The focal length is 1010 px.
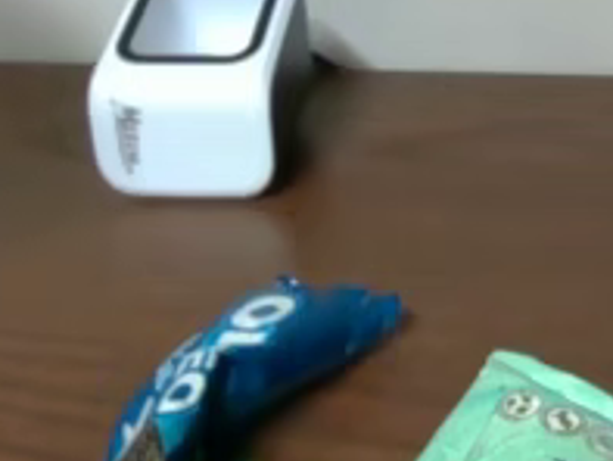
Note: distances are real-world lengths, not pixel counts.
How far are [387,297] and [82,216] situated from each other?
0.595 feet

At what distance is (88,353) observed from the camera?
421 mm

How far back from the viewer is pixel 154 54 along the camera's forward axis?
50.9 cm

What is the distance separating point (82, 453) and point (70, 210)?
17.9 centimetres

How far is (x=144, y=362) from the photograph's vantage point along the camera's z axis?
41.2 centimetres

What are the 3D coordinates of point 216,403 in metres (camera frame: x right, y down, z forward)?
(-0.027, 0.055, 0.339)

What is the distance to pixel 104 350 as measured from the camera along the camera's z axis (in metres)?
0.422

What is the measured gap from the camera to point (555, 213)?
462 mm

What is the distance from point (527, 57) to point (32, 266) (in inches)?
11.83

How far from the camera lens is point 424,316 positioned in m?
0.410

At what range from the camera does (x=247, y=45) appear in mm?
501

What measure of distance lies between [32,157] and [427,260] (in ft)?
0.803

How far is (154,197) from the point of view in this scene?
20.63 inches

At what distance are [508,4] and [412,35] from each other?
0.063 metres

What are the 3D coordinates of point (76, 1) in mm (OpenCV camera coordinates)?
(-138, -143, 674)

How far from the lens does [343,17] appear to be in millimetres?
623

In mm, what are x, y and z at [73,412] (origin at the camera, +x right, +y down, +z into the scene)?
(-81, 66, 392)
